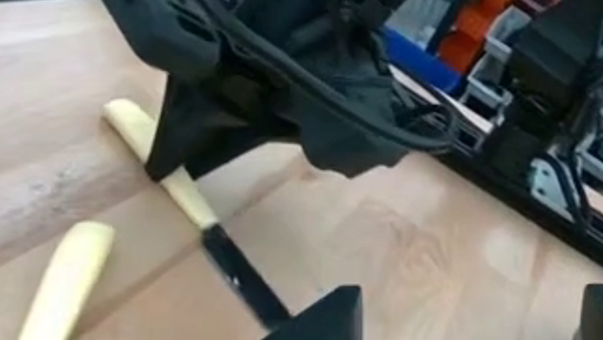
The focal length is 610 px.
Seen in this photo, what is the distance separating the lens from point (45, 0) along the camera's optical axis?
482 millimetres

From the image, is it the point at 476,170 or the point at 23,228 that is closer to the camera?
the point at 23,228

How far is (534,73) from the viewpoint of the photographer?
1.607 feet

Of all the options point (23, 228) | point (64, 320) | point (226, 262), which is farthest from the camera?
point (226, 262)

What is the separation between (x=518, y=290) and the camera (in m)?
0.418

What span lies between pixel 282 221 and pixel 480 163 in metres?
0.236

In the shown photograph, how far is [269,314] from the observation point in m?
0.309

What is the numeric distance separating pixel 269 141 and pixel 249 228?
0.055 m

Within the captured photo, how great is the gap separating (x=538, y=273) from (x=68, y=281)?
336mm

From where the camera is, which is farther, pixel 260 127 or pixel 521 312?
pixel 521 312

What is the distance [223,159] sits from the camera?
13.85 inches

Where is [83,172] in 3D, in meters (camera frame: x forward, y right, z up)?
(0.343, -0.112, -0.002)

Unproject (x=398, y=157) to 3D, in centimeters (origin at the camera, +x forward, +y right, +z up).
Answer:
(31.4, 5.1, 0.6)

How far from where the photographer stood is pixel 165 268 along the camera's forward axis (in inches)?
12.19

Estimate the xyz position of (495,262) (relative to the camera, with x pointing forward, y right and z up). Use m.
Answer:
(0.439, 0.147, -0.070)

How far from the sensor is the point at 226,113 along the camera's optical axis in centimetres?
30.8

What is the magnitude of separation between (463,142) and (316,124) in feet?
1.005

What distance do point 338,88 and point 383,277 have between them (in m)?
0.131

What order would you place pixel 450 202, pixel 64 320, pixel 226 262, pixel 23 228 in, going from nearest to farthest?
pixel 64 320, pixel 23 228, pixel 226 262, pixel 450 202

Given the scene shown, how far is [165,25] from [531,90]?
344 mm

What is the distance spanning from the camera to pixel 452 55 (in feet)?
8.067

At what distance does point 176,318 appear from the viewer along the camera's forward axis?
0.937 feet

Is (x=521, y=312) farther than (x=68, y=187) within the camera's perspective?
Yes
